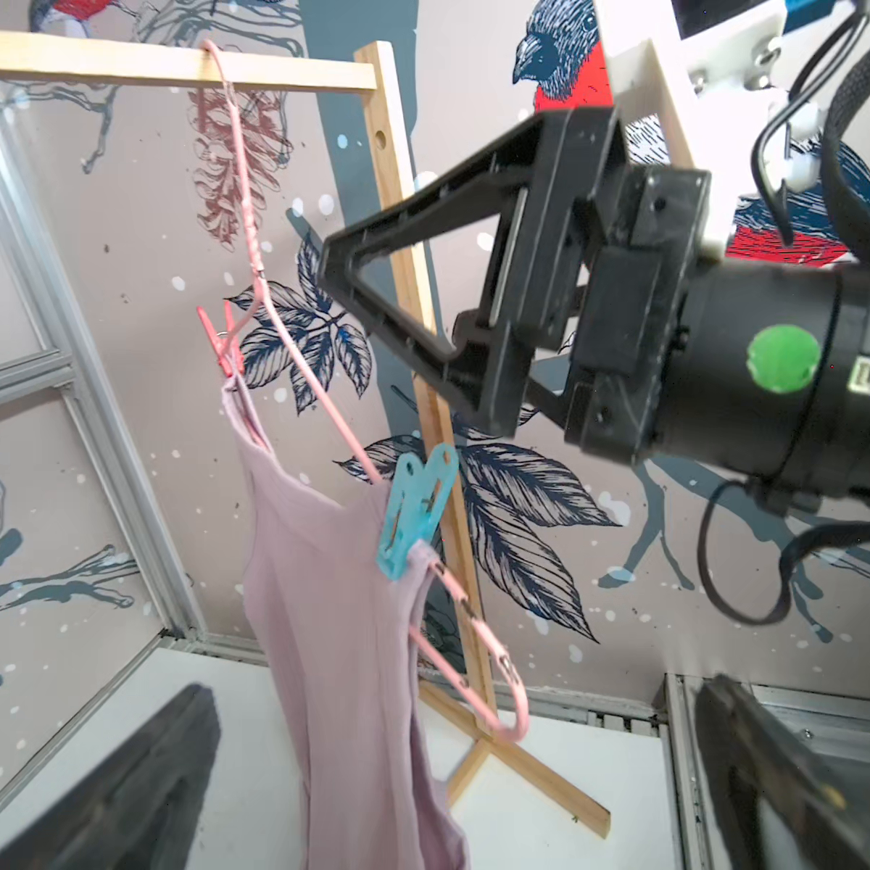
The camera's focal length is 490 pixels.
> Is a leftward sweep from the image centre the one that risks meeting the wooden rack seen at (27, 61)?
Yes
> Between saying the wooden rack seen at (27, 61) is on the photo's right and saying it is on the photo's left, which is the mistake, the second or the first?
The first
